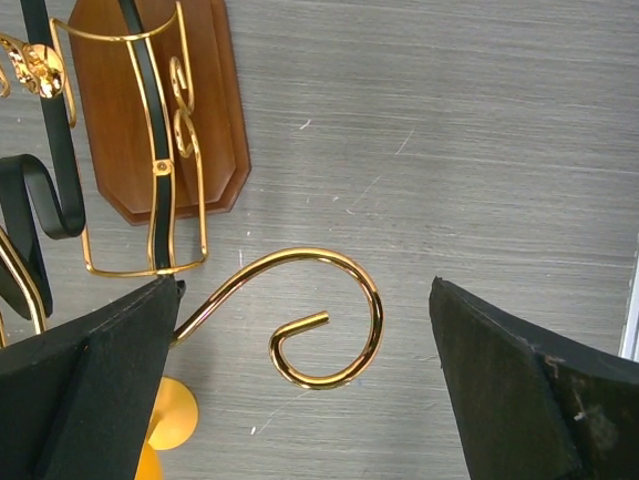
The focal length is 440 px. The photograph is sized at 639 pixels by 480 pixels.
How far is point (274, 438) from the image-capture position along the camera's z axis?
0.430 m

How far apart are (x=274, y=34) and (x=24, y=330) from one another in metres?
0.363

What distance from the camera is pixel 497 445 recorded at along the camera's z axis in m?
0.098

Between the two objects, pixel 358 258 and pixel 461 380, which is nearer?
pixel 461 380

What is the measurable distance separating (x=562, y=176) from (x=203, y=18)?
0.357 meters

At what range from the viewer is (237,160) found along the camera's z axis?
0.389m

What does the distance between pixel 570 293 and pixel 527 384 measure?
0.398 m

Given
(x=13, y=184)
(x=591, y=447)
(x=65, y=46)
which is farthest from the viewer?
(x=65, y=46)

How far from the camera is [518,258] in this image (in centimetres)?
41.9

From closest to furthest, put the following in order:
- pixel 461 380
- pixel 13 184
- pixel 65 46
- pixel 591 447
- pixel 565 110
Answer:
pixel 591 447, pixel 461 380, pixel 13 184, pixel 65 46, pixel 565 110

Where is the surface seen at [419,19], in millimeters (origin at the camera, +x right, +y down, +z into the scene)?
(89, -198, 388)

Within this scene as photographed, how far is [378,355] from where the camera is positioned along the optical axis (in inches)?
16.70

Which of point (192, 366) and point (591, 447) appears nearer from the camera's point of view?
point (591, 447)

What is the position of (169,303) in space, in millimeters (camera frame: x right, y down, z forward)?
(-49, 21, 142)

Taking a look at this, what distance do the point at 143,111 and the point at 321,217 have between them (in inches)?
7.20

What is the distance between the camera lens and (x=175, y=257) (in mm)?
404

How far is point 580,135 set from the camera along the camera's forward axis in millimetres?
407

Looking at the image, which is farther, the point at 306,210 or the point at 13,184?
the point at 306,210

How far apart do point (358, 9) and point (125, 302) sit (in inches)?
14.16

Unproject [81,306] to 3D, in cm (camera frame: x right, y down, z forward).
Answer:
(-22.6, 6.3, 40.5)

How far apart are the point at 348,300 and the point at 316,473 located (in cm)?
18.0

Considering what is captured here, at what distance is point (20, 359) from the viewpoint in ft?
0.251

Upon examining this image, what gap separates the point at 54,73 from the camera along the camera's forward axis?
0.188 meters
